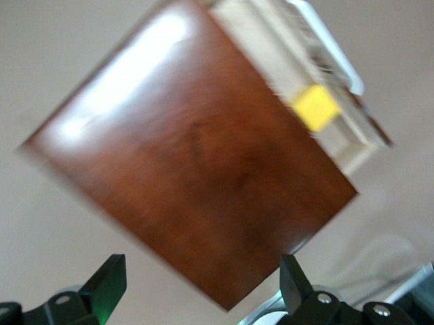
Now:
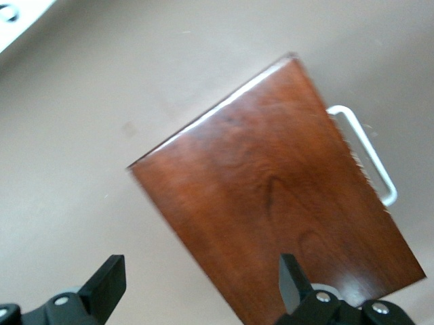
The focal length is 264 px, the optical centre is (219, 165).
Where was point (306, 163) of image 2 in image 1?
[228, 102]
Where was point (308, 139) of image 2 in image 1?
[224, 76]
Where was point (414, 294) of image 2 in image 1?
[354, 227]
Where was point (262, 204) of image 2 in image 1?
[191, 156]
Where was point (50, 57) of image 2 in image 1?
out of view
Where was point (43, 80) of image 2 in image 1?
out of view
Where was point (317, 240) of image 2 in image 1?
[255, 183]
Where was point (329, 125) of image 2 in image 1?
[243, 58]
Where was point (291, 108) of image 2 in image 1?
[200, 44]
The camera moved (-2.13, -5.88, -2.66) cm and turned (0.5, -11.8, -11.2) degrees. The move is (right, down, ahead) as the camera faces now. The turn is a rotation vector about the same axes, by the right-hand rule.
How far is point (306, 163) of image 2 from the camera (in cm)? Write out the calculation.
Same point in image 1: (228, 102)
Lens distortion: small
Without the rotation = (228, 102) rotated by (-0.5, 11.8, 11.2) degrees = (296, 111)
Shift in y = 111 − 163 = -52 px
Pixels from centre = 111 − 165 = -54 px
Depth = (focal length × move down − pixels from centre × move ahead) ÷ shift = (264 × (-5.88) − (-54) × (-2.66)) ÷ (-52) = (-1552.32 − 143.64) ÷ (-52) = -1695.96 ÷ (-52) = 32.6 cm
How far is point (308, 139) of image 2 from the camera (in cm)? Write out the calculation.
Same point in image 1: (224, 76)
Lens distortion: small
Without the rotation = (224, 76) rotated by (-0.5, 11.8, 11.2) degrees = (297, 84)
Shift in y = 84 − 139 = -55 px
Pixels from centre = 84 − 165 = -81 px
Depth = (focal length × move down − pixels from centre × move ahead) ÷ shift = (264 × (-5.88) − (-81) × (-2.66)) ÷ (-55) = (-1552.32 − 215.46) ÷ (-55) = -1767.78 ÷ (-55) = 32.1 cm
